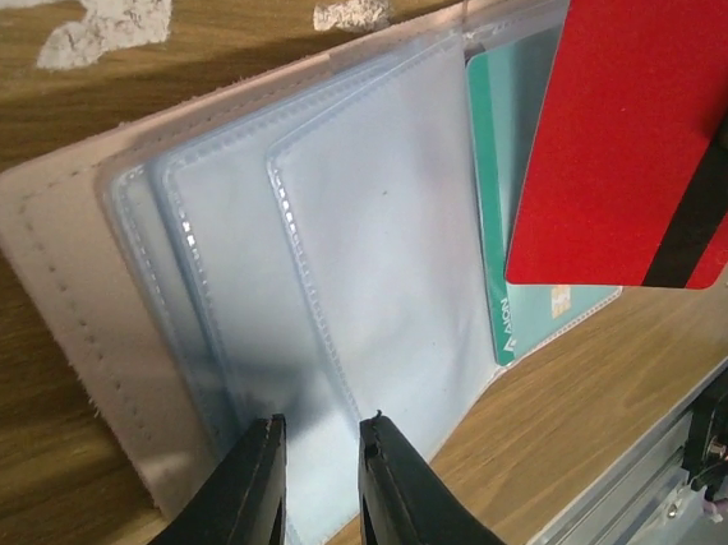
Which way should the gripper move sideways to get away from the red credit card at x=623, y=206, left or right? Answer in JSON.

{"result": "left"}

quick one: does the teal credit card at x=507, y=75 have to move left or right to line up with the gripper? Answer in JSON.

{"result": "left"}

With respect to the teal credit card at x=507, y=75, does the red credit card at x=623, y=206 appear down or up in the frame? Answer in JSON.

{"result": "down"}

gripper goes 0.02 m forward, fingertips past the red credit card at x=623, y=206? Answer in JSON.

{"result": false}

